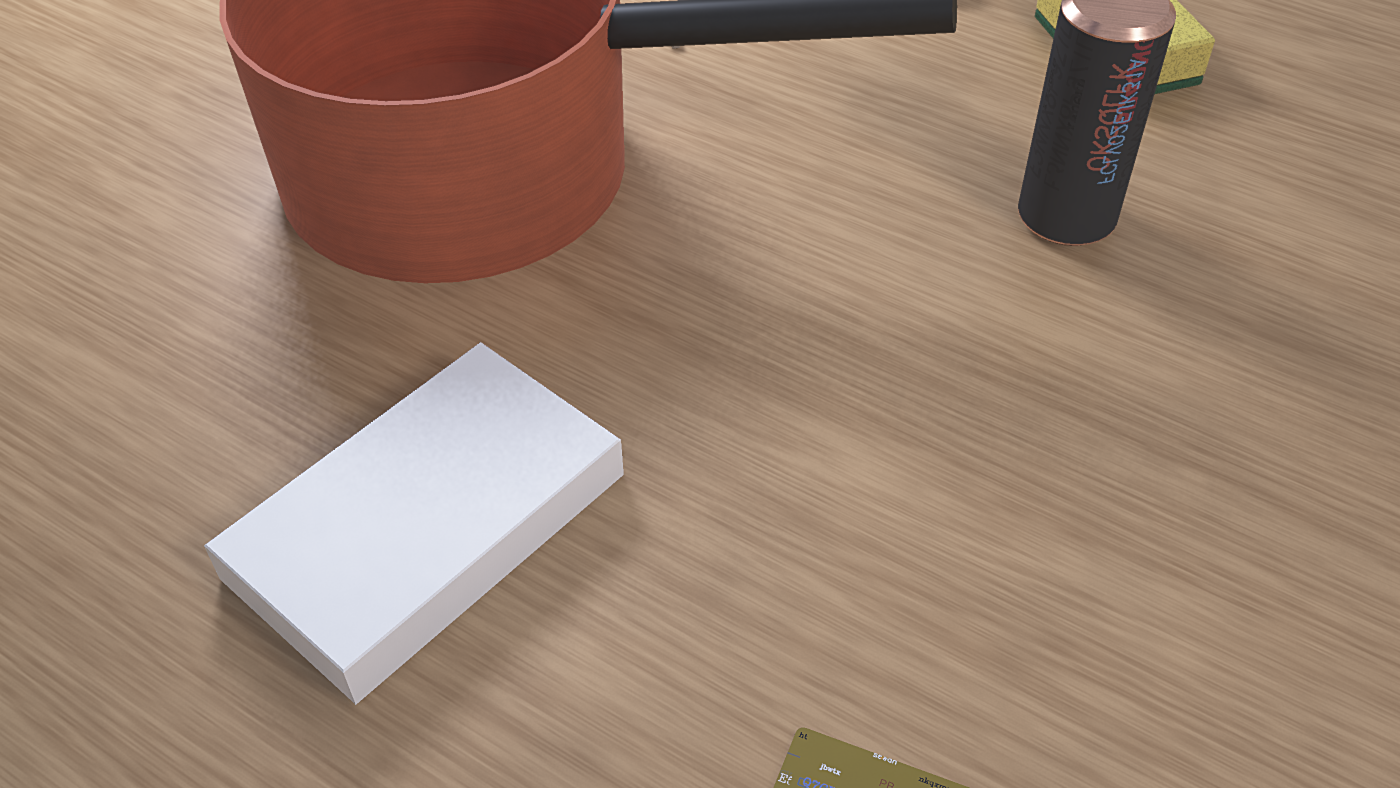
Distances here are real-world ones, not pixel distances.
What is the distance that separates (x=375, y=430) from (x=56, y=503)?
150 mm

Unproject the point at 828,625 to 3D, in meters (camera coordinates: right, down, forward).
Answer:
(0.054, 0.097, 0.580)

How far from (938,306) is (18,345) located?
46.3 centimetres

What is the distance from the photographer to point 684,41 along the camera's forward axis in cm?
67.8

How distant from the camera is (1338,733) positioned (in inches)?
21.47

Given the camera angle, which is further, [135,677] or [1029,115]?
[1029,115]

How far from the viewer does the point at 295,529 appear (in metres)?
0.582

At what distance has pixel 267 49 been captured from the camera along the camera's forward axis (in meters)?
0.748

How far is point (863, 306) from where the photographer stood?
70.6cm

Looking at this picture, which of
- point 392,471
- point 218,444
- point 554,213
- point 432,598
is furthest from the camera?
point 554,213

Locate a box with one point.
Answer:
(415, 518)

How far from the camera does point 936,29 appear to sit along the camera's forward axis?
0.644 metres

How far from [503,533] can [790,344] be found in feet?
0.612

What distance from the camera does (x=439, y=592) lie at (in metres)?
0.562

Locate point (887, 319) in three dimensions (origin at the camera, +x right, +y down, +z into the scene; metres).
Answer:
(0.095, -0.038, 0.700)

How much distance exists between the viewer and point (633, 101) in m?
0.822

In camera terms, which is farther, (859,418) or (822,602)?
(859,418)

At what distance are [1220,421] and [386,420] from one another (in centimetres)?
38.8
